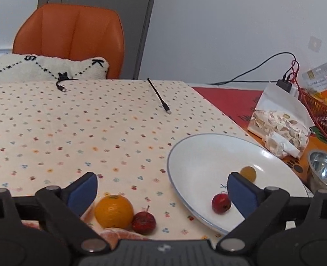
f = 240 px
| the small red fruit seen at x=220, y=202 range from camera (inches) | 10.7 |
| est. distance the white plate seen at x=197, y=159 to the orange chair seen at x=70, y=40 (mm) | 822 |
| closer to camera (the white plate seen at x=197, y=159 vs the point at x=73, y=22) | white plate seen at x=197, y=159 |
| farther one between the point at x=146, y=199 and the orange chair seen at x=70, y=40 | orange chair seen at x=70, y=40 |
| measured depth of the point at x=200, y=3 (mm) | 1253 |
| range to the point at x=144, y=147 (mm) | 375 |
